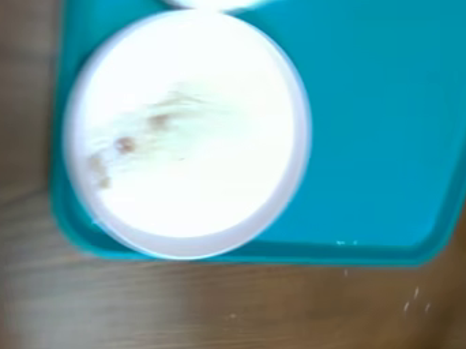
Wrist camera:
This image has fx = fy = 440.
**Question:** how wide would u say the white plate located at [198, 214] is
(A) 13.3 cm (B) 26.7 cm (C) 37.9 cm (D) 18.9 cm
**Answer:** D

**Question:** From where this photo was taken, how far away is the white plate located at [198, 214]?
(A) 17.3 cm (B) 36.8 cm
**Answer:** B

